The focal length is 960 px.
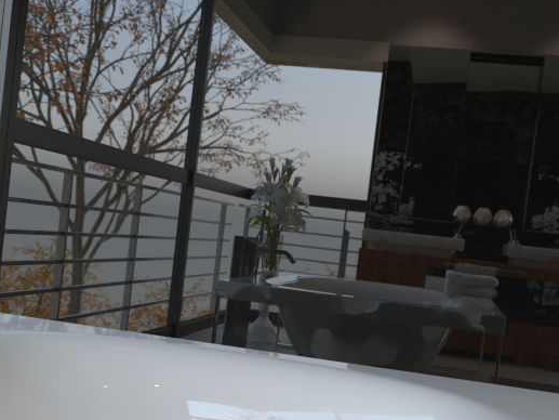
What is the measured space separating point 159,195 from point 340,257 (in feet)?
2.21

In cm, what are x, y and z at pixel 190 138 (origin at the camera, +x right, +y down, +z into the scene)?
(-31, -25, 337)

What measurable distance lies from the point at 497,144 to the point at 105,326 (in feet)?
4.88

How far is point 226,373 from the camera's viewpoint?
1.95 m

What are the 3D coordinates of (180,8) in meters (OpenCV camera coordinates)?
(-0.35, -0.71, 3.39)

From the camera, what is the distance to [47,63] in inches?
137

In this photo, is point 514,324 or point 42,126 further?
point 42,126

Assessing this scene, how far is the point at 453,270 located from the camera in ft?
10.5

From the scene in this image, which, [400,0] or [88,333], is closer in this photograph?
[88,333]

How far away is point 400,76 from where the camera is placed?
128 inches

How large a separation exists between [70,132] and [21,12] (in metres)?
0.48

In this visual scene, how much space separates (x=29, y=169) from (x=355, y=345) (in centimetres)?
134

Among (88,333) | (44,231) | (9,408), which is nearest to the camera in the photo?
(9,408)

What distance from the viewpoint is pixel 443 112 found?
10.6 ft

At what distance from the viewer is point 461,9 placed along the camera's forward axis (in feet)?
10.6

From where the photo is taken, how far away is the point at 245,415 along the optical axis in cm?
190

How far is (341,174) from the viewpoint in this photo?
3268 mm

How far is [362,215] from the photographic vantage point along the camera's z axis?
3.25 m

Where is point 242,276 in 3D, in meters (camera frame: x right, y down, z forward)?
(-0.13, 0.23, 3.31)

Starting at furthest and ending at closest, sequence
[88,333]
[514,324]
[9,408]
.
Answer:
[514,324]
[88,333]
[9,408]

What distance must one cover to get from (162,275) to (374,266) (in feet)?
2.43

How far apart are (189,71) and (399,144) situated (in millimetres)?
773
